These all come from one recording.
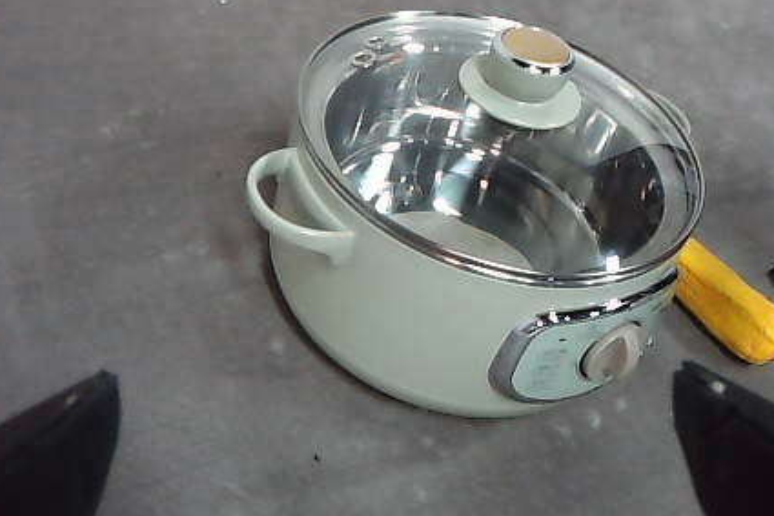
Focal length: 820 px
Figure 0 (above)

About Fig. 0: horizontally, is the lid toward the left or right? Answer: right
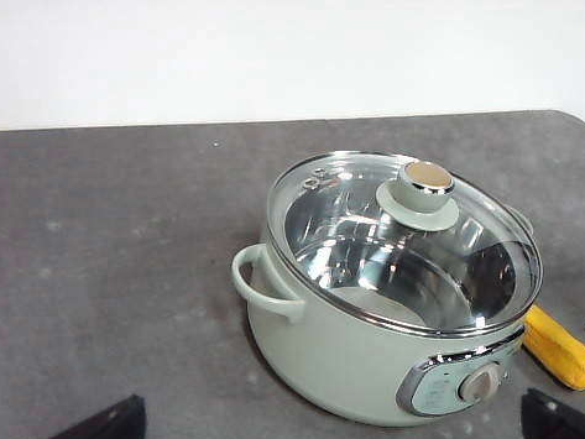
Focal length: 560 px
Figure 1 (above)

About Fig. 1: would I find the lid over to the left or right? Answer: right
